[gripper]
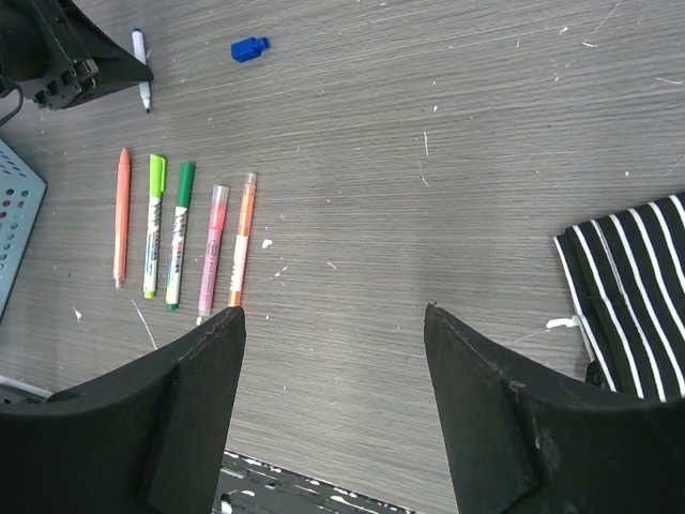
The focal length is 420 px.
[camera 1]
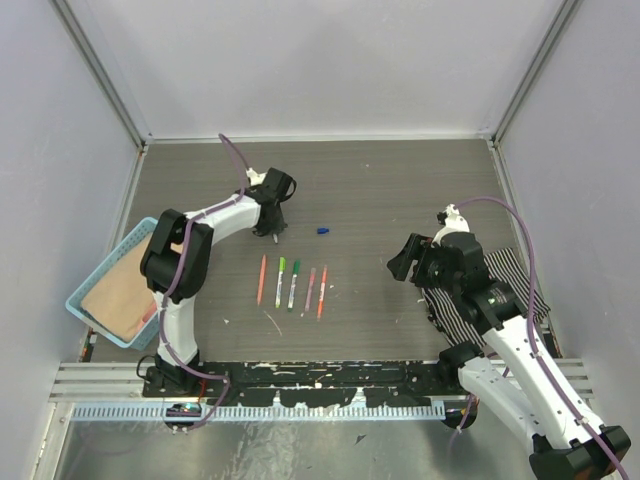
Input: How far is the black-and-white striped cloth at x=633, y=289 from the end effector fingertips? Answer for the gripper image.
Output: Measured from the fingertips, the black-and-white striped cloth at x=633, y=289 is 182 millimetres away.
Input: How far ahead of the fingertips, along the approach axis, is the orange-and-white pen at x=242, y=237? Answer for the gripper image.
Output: Ignoring sideways offset, the orange-and-white pen at x=242, y=237 is ahead of the fingertips along the approach axis by 166 millimetres.
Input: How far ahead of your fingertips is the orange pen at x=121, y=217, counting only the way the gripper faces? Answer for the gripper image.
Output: Along the tool axis, the orange pen at x=121, y=217 sits beyond the tool tip by 229 millimetres.
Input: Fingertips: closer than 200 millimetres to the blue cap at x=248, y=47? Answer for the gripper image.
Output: No
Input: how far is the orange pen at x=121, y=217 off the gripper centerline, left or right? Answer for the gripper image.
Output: The side offset from the fingertips to the orange pen at x=121, y=217 works out to 220 millimetres to the left.
